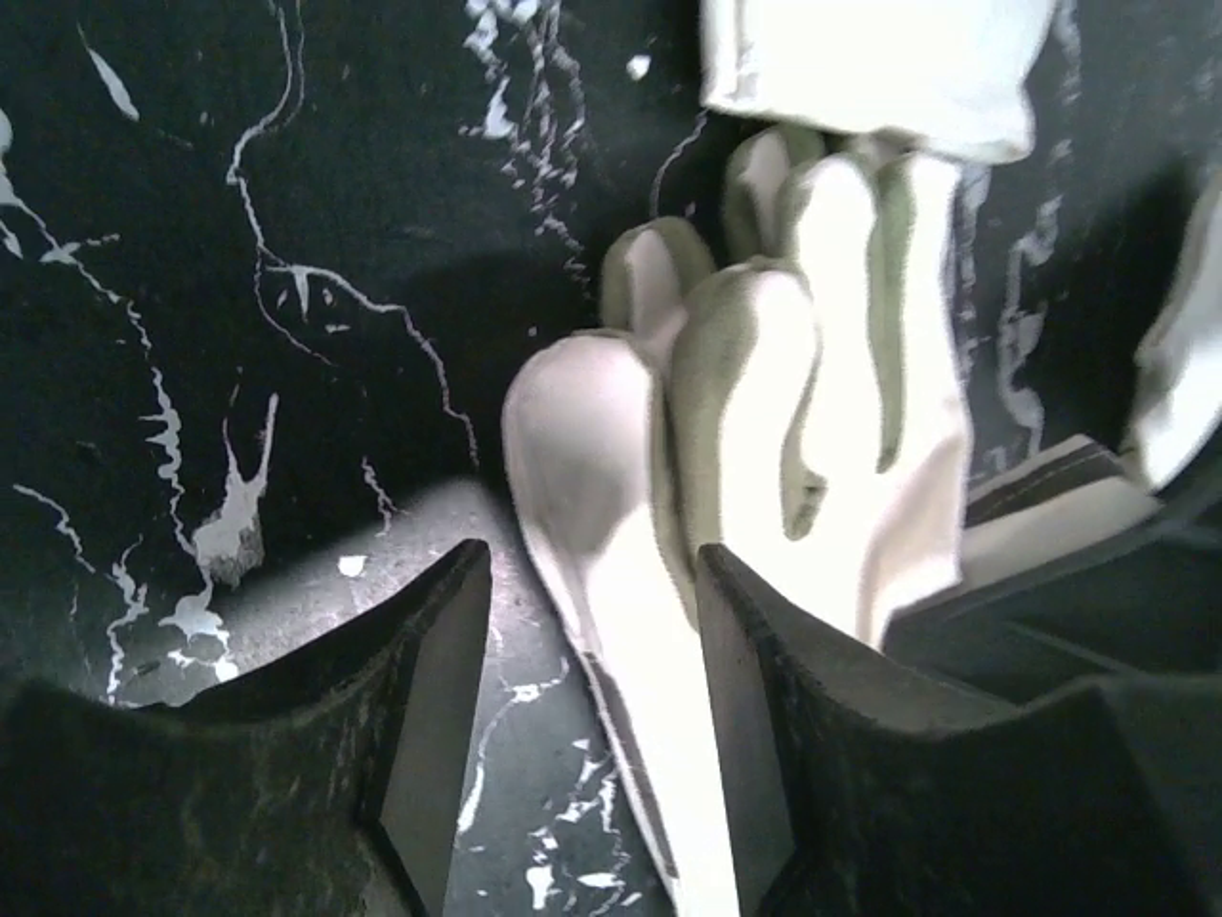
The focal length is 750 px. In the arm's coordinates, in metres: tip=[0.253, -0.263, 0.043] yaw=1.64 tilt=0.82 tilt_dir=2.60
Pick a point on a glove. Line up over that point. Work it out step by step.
Glove: at (766, 405)
Spot straight below the gripper: (591, 558)
Offset right in the picture ≈ 0.029 m
Offset up in the picture ≈ 0.030 m
Picture right, in the arm's axes = (cos(yaw), sin(yaw)) = (cos(1.64), sin(1.64)) = (-0.069, 0.998)
Picture up, in the arm's axes = (-sin(yaw), cos(yaw)) = (-0.998, -0.069)
Move = offset right × picture right + offset up × picture up = 0.029 × (-0.069, 0.998) + 0.030 × (-0.998, -0.069) = (-0.032, 0.027) m
Goal = tip + move = (0.253, -0.263) + (-0.032, 0.027) = (0.221, -0.236) m
Distance to move = √((-0.032)² + 0.027²) = 0.042 m
Lined up already (within 0.02 m)? 0.042 ≥ 0.02, so no
